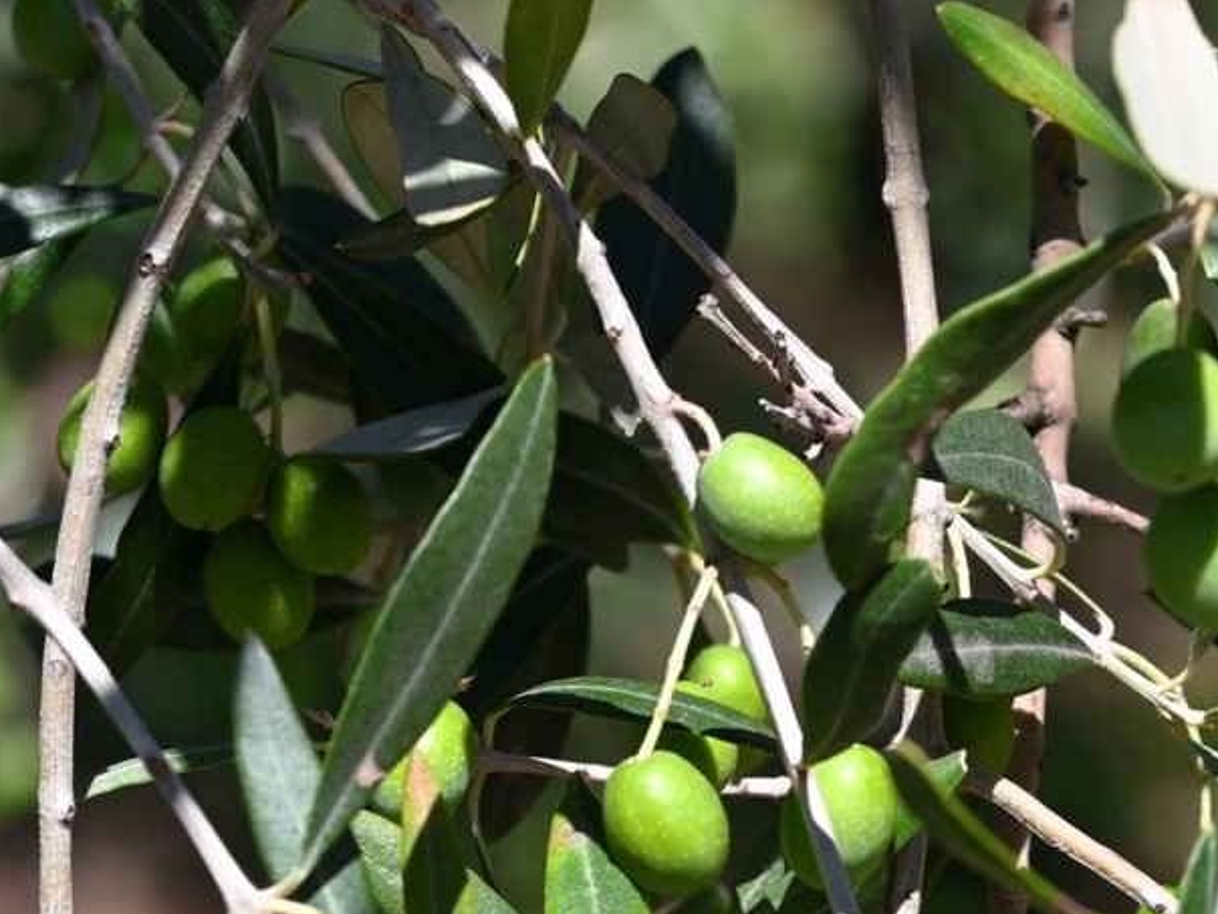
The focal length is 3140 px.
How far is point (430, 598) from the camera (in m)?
0.383
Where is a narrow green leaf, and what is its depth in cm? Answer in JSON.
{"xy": [442, 606], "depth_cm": 38.4}
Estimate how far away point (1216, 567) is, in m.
0.375
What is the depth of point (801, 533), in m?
0.417
